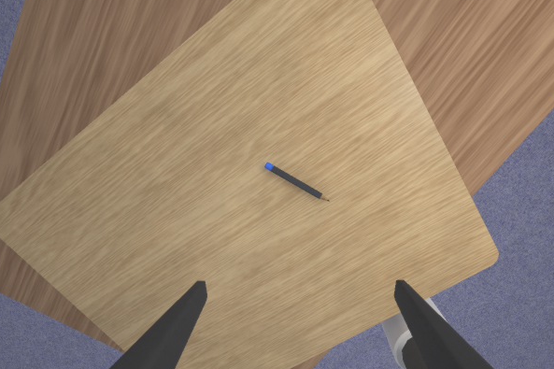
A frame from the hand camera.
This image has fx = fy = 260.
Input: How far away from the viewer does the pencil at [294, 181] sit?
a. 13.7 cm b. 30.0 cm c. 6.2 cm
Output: b. 30.0 cm
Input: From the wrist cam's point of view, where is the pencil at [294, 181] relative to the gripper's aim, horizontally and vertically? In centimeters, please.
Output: 0.7 cm left, then 0.5 cm up
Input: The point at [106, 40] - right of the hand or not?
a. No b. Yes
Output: a. No
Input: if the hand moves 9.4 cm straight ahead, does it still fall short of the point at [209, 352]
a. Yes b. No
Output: a. Yes
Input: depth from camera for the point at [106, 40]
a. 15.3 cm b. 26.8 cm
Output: b. 26.8 cm
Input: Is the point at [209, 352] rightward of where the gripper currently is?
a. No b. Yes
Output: a. No
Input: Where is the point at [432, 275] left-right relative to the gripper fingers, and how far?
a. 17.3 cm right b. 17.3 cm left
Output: a. 17.3 cm right
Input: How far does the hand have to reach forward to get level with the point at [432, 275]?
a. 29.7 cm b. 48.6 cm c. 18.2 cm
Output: c. 18.2 cm
